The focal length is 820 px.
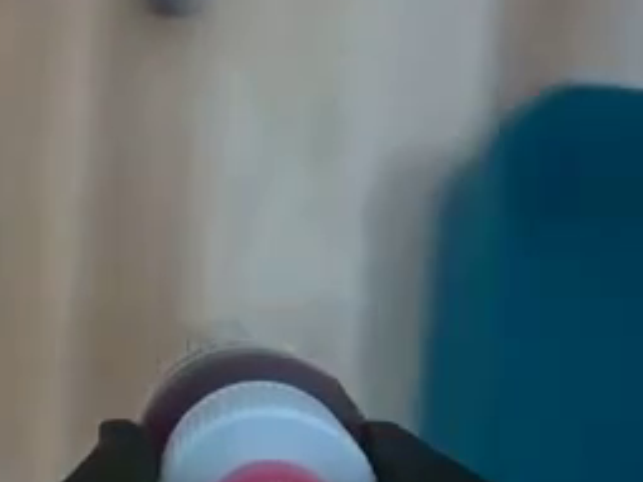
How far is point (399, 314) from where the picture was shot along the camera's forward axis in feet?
0.904

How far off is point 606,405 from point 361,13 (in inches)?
5.96

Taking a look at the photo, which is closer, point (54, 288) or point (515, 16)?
point (54, 288)

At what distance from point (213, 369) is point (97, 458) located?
0.078 feet

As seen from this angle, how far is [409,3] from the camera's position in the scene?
11.03 inches

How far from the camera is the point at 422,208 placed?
27.8cm

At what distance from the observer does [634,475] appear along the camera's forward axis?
0.941ft

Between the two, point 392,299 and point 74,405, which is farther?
point 392,299

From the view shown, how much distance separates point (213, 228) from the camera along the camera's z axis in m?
0.266

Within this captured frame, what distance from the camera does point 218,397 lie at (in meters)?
0.096

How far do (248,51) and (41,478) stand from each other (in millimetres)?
154

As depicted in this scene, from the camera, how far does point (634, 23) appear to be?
0.961ft

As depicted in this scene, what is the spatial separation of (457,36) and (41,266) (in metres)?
0.154

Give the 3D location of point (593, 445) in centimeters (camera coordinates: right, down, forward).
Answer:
(8.8, 6.8, 28.5)

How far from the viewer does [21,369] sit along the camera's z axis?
25.2 centimetres

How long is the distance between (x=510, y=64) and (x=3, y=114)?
6.49 inches

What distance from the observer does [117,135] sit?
261 mm

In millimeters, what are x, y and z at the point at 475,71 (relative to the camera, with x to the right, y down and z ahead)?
(48, -54, 283)

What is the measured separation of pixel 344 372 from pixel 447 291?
0.042 metres

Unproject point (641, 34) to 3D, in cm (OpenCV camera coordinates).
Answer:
(10.1, -6.6, 29.3)

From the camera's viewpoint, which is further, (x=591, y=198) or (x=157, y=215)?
(x=591, y=198)
